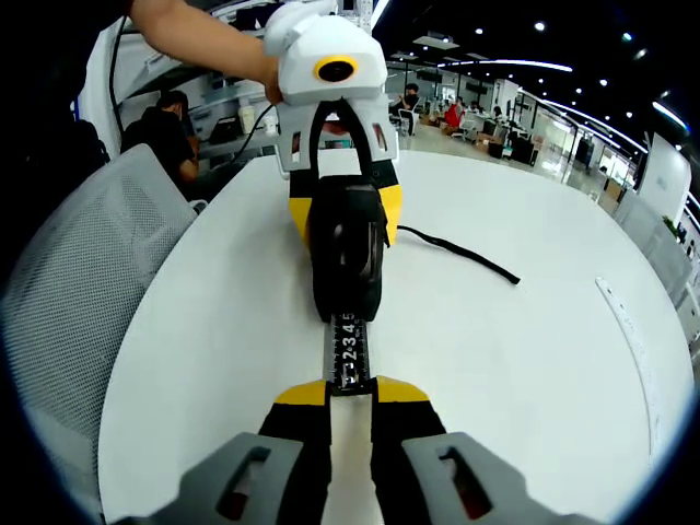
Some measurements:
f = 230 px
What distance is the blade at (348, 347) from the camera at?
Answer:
Approximately 13.4 cm.
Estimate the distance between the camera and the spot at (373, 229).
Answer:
Approximately 12.8 cm.
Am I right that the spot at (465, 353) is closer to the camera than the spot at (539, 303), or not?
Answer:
Yes.
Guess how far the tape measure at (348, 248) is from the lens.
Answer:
Approximately 12.9 cm.
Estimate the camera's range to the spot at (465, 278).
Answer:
Approximately 20.0 cm.
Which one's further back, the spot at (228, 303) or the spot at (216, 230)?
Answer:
The spot at (216, 230).
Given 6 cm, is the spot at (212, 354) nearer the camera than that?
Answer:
No.
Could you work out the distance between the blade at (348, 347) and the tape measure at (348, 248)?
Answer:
Approximately 5.8 cm.
